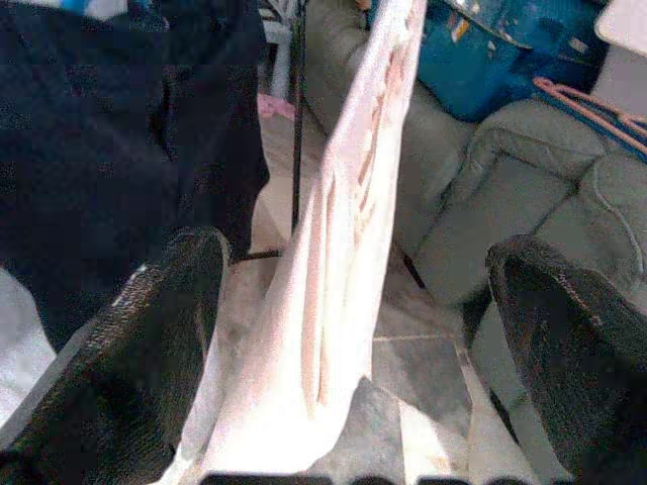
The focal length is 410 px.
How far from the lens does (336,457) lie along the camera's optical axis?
78.8 cm

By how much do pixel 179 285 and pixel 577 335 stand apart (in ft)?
0.227

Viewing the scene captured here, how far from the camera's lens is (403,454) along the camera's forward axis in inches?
32.30

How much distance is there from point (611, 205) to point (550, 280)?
740mm

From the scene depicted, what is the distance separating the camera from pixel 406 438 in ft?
2.768

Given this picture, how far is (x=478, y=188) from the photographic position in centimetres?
89.5

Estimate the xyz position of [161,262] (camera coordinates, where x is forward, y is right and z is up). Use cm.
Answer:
(7.9, -3.1, -0.5)

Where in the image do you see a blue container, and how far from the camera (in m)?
(504, 60), 0.833 m

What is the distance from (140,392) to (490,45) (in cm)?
95.7

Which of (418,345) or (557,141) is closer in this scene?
(557,141)

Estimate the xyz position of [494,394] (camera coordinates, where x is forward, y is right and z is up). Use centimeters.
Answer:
(94.9, 39.8, -36.2)

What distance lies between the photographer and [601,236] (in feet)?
2.270

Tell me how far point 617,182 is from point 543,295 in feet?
2.463

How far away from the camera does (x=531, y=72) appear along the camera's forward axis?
85.6 centimetres

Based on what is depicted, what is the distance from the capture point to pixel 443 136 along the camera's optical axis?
0.929 meters

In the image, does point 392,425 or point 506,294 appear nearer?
point 506,294

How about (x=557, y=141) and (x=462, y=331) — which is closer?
(x=557, y=141)

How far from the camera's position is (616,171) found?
682 mm
